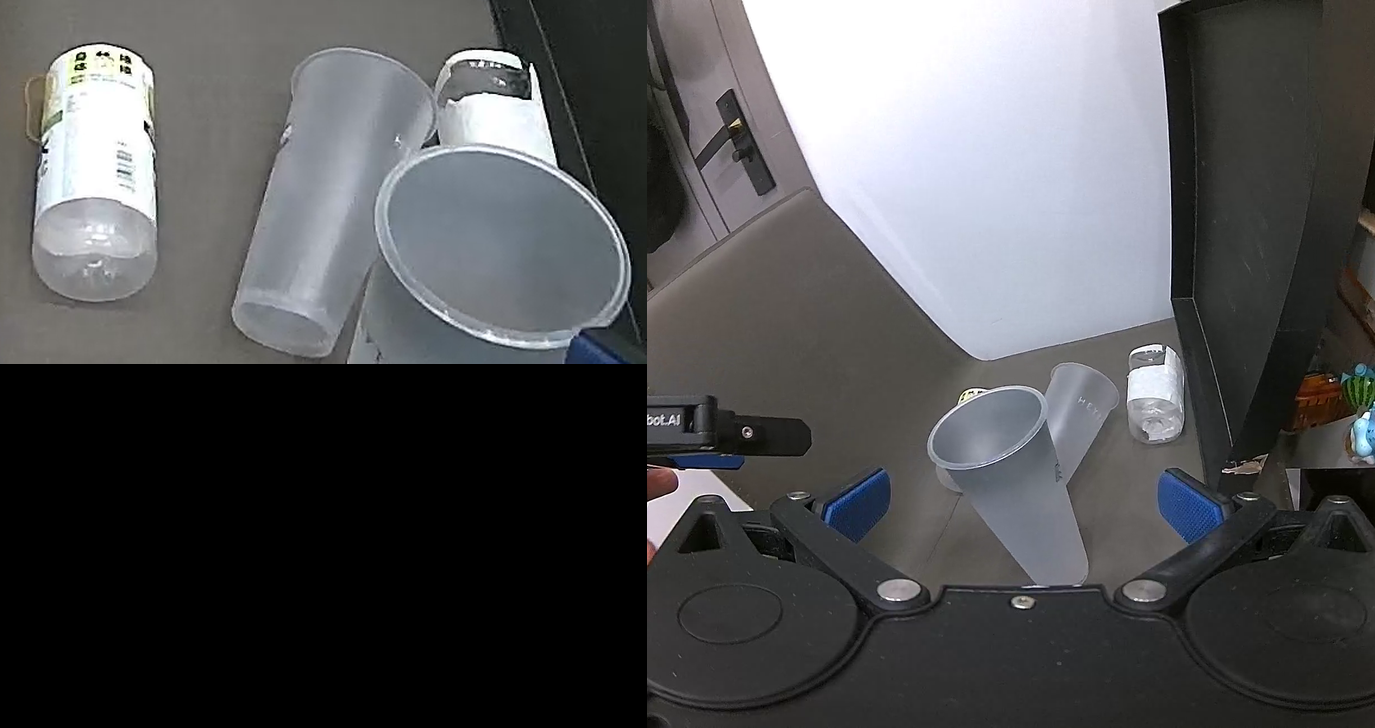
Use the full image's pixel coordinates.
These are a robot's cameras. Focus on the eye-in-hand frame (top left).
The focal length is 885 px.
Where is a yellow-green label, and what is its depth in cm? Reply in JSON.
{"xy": [96, 175], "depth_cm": 40.6}
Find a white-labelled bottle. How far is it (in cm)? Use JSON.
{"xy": [495, 104], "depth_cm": 50.0}
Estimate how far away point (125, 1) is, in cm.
57.9
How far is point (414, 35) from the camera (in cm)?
61.4
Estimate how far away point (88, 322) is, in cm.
42.4
